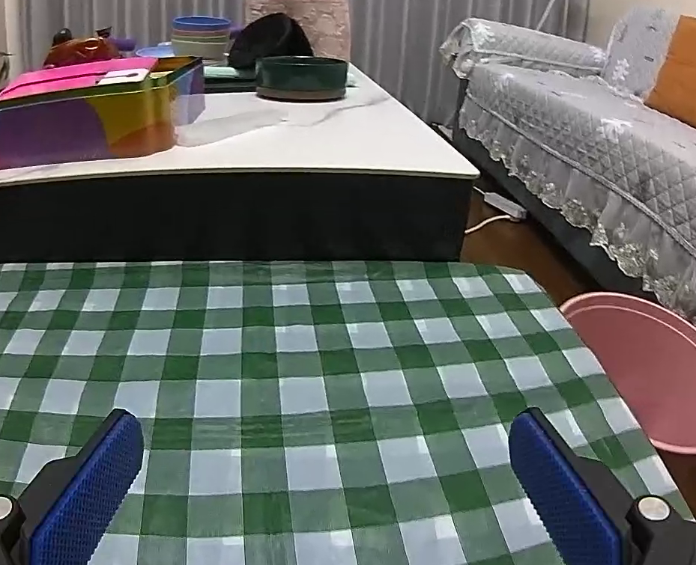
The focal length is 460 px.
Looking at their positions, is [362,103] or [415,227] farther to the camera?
[362,103]

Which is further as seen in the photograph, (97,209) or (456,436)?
(97,209)

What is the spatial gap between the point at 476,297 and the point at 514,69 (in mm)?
1429

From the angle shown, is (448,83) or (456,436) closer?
(456,436)

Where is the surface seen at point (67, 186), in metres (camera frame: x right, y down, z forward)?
(-0.259, -0.089, 0.364)

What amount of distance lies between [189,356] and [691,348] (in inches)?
22.06

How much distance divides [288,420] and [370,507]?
0.08 metres

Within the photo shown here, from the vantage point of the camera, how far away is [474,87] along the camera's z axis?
1581mm

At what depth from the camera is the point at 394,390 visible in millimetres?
315

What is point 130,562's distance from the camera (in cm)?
18.9

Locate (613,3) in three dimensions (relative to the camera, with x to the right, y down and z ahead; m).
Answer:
(1.338, -1.382, 1.704)

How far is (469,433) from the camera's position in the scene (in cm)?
28.7

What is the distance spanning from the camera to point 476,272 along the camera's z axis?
0.46 m

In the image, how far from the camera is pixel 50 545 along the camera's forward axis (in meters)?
0.06

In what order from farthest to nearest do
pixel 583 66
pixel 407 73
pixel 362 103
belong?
pixel 407 73, pixel 583 66, pixel 362 103

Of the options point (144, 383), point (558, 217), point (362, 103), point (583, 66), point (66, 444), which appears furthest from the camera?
point (583, 66)

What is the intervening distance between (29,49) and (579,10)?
9.281 ft

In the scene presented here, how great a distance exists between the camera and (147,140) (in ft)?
1.29

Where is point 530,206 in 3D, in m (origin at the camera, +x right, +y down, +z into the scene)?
(0.536, -0.220, 1.265)

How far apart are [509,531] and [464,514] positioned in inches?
1.16

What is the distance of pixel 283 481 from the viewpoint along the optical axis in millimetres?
247

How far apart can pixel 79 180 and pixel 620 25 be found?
213.7 cm

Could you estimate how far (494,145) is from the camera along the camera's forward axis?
143.1cm
